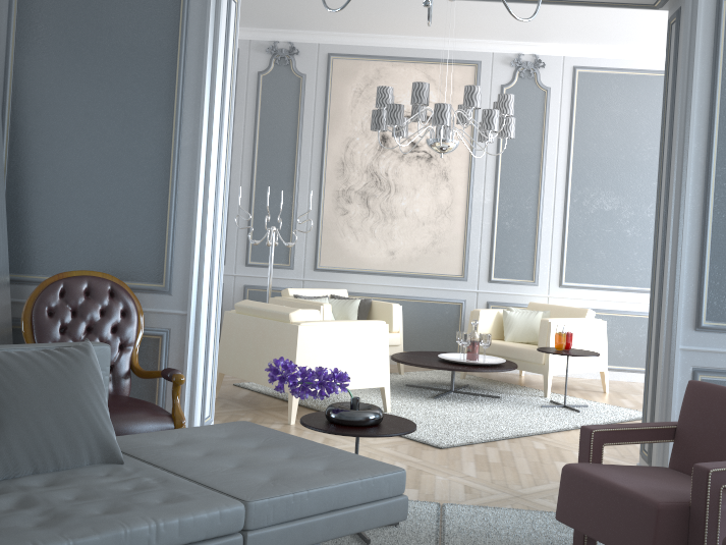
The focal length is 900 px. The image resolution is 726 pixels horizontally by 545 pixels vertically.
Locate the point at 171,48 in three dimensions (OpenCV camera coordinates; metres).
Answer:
(-0.85, -0.99, 4.00)

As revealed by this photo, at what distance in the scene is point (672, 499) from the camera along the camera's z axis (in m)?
2.55

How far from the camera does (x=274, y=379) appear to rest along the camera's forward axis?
123 inches

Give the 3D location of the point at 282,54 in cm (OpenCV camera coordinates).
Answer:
(-68, -184, 761)

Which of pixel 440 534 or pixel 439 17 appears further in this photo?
pixel 439 17

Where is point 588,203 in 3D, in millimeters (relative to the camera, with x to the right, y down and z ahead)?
(1868, -575, 7415)

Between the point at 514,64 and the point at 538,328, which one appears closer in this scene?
the point at 538,328

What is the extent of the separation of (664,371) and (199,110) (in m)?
2.33

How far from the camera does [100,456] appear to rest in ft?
8.29

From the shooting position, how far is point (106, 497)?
7.39ft

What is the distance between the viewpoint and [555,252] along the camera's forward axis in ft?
24.5

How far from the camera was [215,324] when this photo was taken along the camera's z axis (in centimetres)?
426

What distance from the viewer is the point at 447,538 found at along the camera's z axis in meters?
3.19

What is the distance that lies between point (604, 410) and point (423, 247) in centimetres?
224

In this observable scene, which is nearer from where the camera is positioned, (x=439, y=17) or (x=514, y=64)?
(x=439, y=17)

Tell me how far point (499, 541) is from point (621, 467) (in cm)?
54

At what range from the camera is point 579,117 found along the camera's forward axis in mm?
7399

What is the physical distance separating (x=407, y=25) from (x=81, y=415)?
207 inches

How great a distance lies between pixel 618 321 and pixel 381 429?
15.7 ft

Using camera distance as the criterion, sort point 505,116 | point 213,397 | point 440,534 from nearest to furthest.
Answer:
1. point 440,534
2. point 213,397
3. point 505,116

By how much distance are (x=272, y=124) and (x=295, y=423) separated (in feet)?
11.1

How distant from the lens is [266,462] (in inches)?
105

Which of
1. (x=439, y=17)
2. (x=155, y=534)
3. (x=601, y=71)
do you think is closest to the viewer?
(x=155, y=534)
